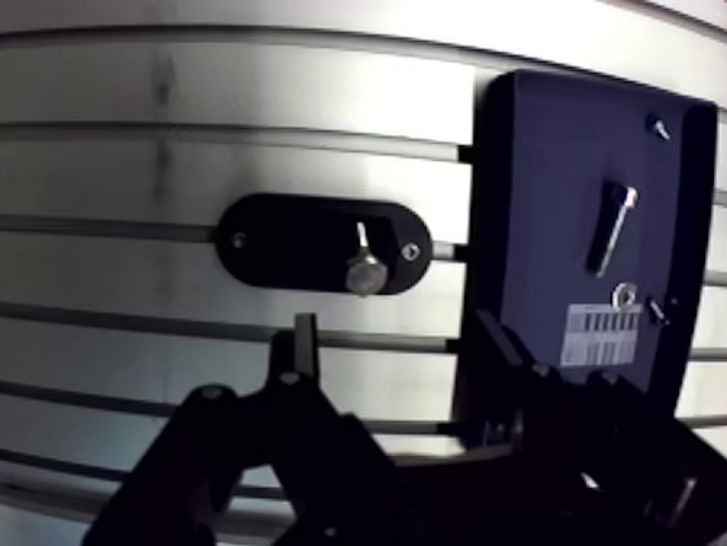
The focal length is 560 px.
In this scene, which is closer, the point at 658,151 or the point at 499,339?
the point at 499,339

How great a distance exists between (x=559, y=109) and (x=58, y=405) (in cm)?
31.8

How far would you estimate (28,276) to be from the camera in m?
0.259

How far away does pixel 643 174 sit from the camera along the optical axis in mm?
276

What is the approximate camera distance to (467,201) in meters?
0.275

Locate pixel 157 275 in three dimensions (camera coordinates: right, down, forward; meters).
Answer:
(-0.103, 0.001, 0.267)

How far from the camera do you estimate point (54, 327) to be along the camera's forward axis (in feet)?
0.879

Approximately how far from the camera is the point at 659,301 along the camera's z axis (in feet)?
0.965

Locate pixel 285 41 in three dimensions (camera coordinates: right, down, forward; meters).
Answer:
(-0.036, -0.113, 0.254)

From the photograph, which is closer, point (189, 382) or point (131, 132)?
point (131, 132)

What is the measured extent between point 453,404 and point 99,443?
204mm

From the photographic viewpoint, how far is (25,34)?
0.233 m

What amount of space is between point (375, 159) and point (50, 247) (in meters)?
0.174

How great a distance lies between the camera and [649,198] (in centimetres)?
27.9

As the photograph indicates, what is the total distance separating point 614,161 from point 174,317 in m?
0.245

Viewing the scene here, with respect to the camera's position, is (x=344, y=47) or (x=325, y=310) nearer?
(x=344, y=47)

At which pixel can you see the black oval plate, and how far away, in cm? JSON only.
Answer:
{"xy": [263, 240], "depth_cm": 25.8}

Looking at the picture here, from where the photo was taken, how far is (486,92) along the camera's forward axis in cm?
26.4
